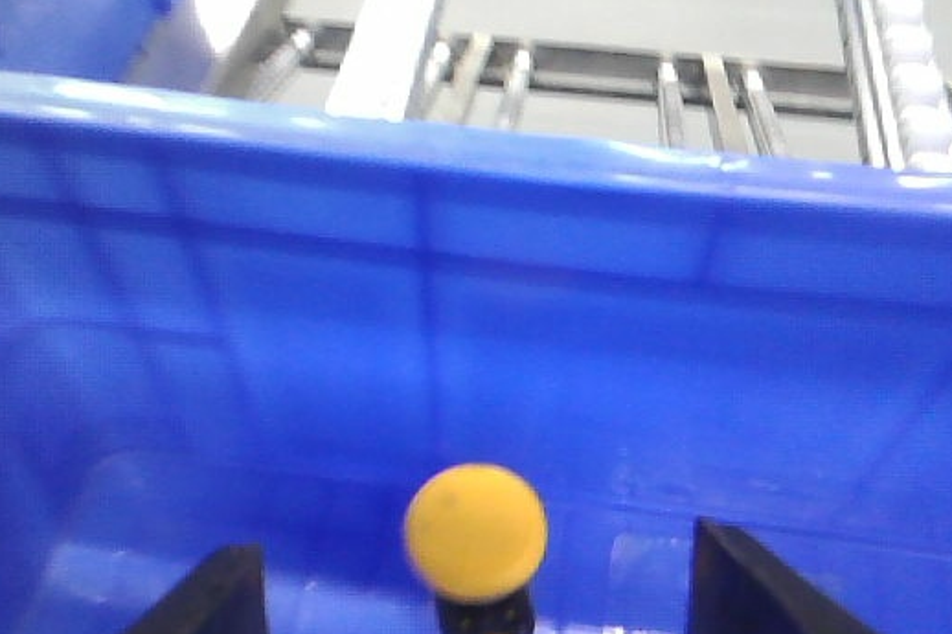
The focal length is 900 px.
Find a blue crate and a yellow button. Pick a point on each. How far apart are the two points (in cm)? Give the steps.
Blue crate: at (184, 324), depth: about 25.9 cm
Yellow button: at (475, 526), depth: about 23.3 cm
Difference in the image plane: about 9.9 cm
Depth difference = 25.9 - 23.3 = 2.6 cm
Distance = sqrt(difference in the image plane^2 + depth difference^2) = sqrt(9.9^2 + 2.6^2) = 10.2 cm
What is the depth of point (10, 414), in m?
0.27
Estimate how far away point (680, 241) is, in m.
0.20
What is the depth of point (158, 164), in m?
0.21
